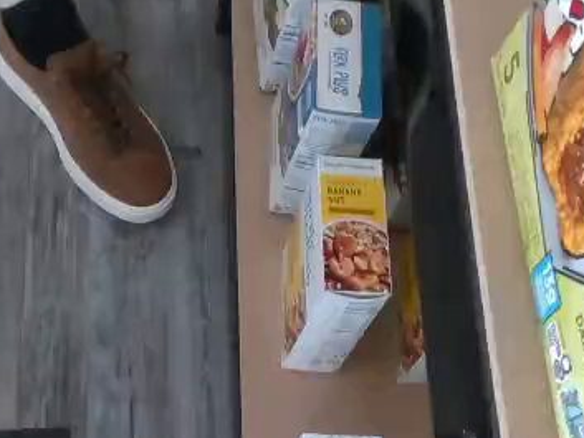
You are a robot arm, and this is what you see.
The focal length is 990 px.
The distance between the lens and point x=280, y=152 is 38.0 inches.
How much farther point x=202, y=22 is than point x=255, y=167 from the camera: 7.1 inches.
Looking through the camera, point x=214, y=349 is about 40.9 inches away.
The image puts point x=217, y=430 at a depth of 39.6 inches.
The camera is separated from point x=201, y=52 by 46.7 inches.
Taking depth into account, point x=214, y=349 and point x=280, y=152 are 8.9 inches apart.
